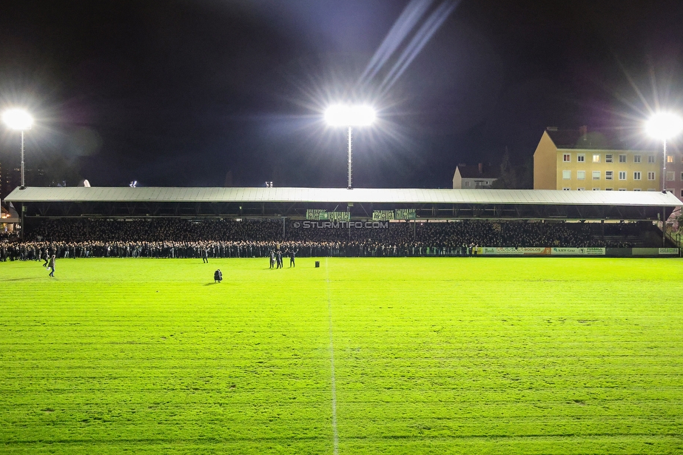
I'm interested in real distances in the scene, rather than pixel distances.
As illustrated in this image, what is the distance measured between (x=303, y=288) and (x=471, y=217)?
1171 inches

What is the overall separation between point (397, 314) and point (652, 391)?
276 inches

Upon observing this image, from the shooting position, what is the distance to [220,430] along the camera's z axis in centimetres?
617

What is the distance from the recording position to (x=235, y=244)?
37609 millimetres

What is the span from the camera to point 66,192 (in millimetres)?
42692

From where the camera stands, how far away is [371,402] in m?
7.11

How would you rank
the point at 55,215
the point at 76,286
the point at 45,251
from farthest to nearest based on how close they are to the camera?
the point at 55,215, the point at 45,251, the point at 76,286

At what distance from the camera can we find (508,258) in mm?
38191

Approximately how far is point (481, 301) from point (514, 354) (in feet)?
21.4

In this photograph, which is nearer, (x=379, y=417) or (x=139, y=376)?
(x=379, y=417)

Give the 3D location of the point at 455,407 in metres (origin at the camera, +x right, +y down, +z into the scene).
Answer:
(1.73, 2.74, 6.95)

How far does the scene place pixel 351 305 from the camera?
1522 cm

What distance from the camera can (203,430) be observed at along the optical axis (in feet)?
20.2

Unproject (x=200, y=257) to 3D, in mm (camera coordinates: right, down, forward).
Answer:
(-11747, 2466, 37930)

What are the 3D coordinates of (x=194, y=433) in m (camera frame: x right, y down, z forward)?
(-1.97, 2.75, 6.11)

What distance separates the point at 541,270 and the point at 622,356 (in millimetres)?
19119

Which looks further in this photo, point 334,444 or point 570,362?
point 570,362

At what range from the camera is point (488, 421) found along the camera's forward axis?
21.2 feet

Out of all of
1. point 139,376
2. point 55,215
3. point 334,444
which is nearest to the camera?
point 334,444

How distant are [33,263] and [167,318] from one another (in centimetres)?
2465

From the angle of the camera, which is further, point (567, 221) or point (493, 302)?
point (567, 221)

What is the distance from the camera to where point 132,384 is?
785 cm

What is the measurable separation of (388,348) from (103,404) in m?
5.60
